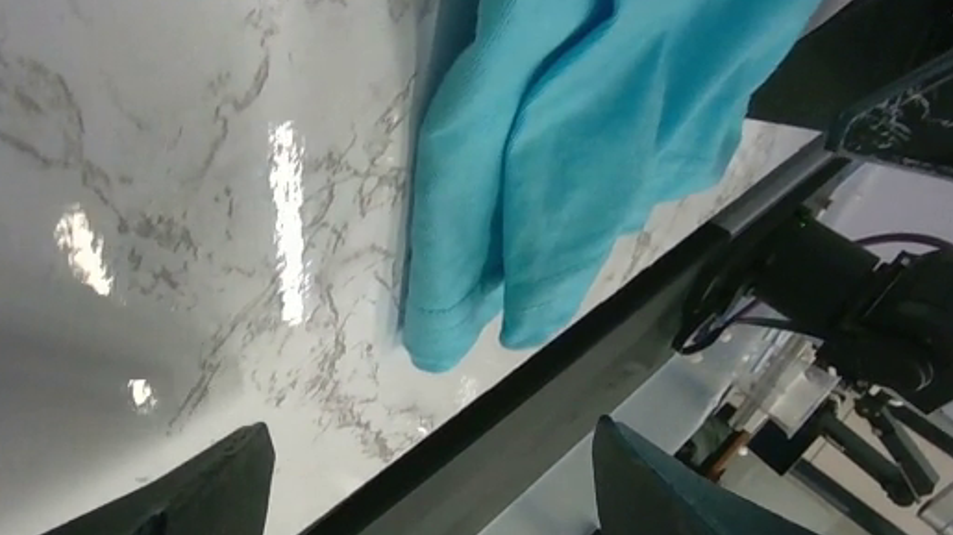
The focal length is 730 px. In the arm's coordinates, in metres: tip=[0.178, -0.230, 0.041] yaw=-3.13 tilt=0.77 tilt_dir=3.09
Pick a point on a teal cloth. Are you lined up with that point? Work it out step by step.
Teal cloth: at (635, 17)
Spot straight below the gripper: (311, 331)
Offset right in the image ≈ 0.091 m
Offset up in the image ≈ 0.045 m
Image right, in the arm's axes = (cos(yaw), sin(yaw)) = (cos(-3.13), sin(-3.13)) = (-1.000, -0.012)
Image up, in the arm's axes = (-sin(yaw), cos(yaw)) = (0.012, -1.000)
Move = offset right × image right + offset up × image up = 0.091 × (-1.000, -0.012) + 0.045 × (0.012, -1.000) = (-0.090, -0.046) m
Target = tip + move = (0.178, -0.230) + (-0.090, -0.046) = (0.088, -0.276) m
Length of the move = √((-0.090)² + (-0.046)²) = 0.101 m
Lined up (within 0.02 m)? 0.101 ≥ 0.02, so no
